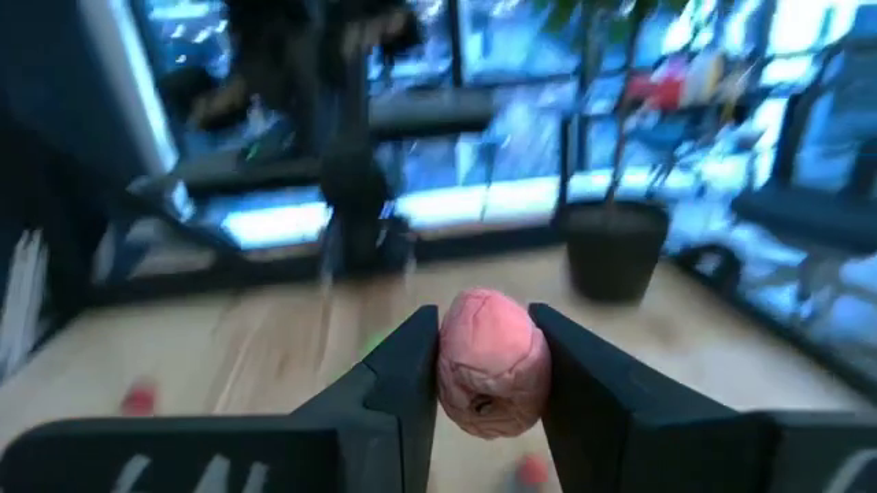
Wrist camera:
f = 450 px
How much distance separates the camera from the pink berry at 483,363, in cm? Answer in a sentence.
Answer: The depth of the pink berry at 483,363 is 7.9 centimetres.
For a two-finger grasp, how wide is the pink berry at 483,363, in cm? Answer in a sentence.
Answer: The width of the pink berry at 483,363 is 2.2 centimetres.
